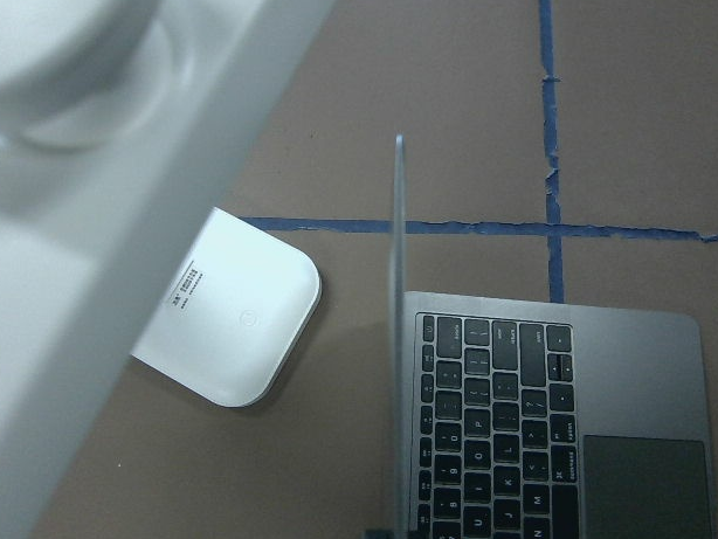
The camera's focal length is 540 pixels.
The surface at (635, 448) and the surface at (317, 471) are 211 millimetres apart.
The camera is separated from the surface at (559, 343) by 377 millimetres.
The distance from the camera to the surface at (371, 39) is 451 millimetres.
